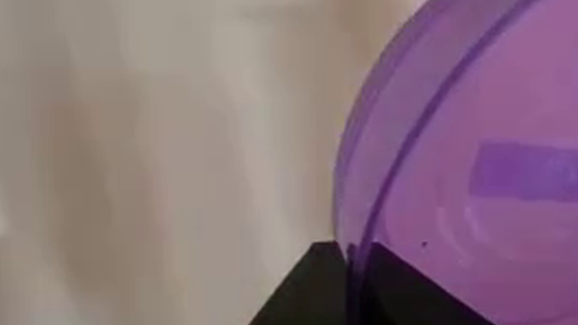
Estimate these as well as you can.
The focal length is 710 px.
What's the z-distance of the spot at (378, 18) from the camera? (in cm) about 27.8 cm
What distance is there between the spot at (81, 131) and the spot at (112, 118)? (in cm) about 1.1 cm
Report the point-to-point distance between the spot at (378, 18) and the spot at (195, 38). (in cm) about 7.3 cm
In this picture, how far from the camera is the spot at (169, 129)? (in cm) about 25.6 cm
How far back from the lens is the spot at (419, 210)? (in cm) about 13.7 cm
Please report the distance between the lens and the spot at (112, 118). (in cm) about 25.0 cm
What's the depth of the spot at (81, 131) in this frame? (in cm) about 24.7 cm
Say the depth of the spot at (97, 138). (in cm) about 24.9 cm
